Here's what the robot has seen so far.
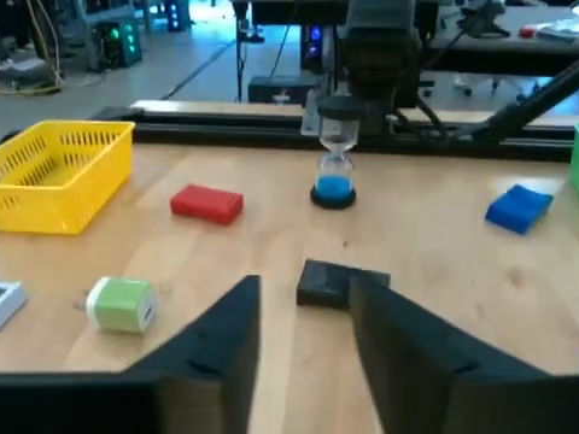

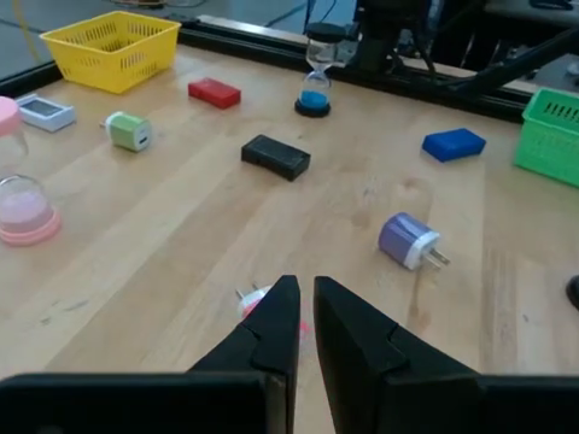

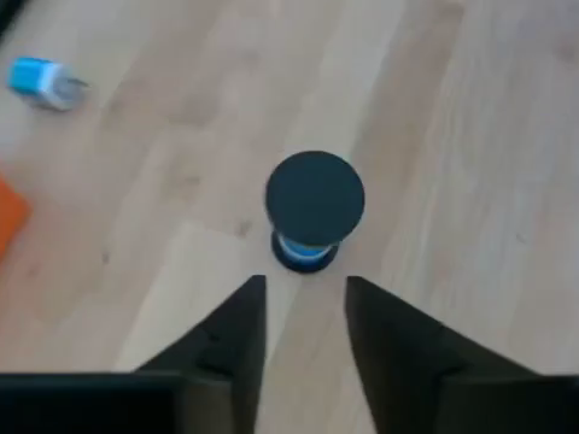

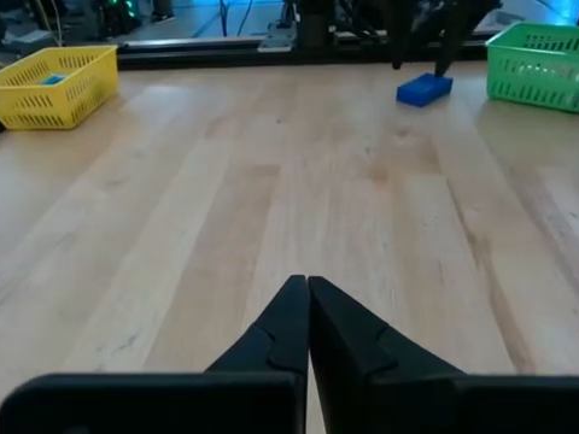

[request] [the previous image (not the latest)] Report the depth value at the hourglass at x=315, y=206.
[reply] 175 millimeters
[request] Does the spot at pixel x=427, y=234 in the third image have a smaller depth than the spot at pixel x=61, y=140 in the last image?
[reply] Yes
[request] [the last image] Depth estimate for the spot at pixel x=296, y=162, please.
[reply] 361 millimeters
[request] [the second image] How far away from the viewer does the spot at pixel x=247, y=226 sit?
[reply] 322 millimeters
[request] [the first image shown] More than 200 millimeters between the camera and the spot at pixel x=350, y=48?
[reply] Yes
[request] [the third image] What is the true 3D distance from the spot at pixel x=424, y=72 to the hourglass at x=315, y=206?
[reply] 191 millimeters
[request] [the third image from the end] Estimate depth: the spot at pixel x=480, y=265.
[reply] 316 millimeters
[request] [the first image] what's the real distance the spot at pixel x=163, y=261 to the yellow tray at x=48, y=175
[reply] 221 millimeters
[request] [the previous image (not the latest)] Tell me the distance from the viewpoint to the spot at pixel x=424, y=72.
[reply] 306 millimeters
